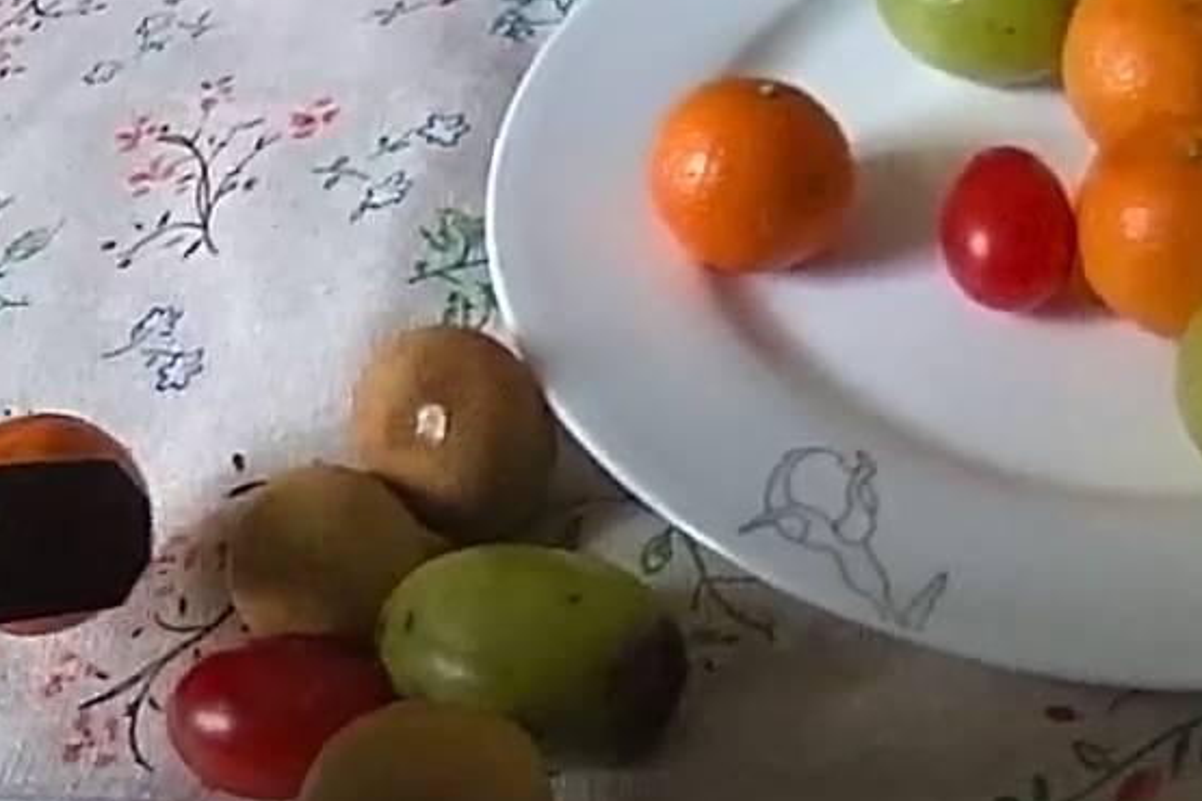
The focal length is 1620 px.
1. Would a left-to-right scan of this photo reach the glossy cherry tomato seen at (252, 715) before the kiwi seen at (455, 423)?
yes
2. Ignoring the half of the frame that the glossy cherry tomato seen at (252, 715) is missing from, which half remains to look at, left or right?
left
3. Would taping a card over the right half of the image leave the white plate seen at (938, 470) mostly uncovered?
no
